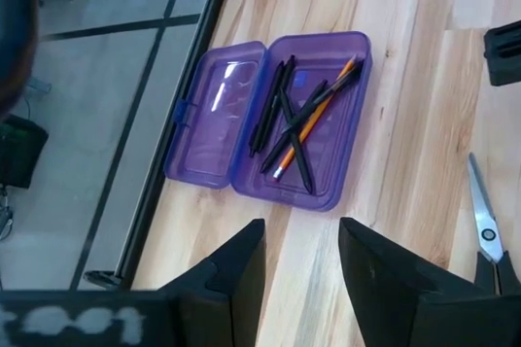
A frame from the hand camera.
(1) Is the gripper pointing at the orange pencil at pixel (316, 116) tightly enough, meaning within 20 mm? (yes/no)
Solution: no
(2) Along the approach direction, how far must the gripper still advance to reach the scissors? A rough figure will do.
Solution: ~130 mm
(3) Figure out the distance from the fingertips to the scissor blade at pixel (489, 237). A rough figure will do.
Solution: ~256 mm
(4) remaining end effector advance to the box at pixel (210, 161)? A rough figure will do.
Solution: ~342 mm
(5) In the picture from the camera on the wrist, what's the up/down difference between the scissors and the gripper's direction line? A rough figure will do.
Solution: down 123 mm
(6) Which way should the end effector shift to line up with the box, left or right?
Solution: left
(7) How much left-right adjustment before the fingers are lined up with the scissors? A rough figure will do.
Solution: right 184 mm
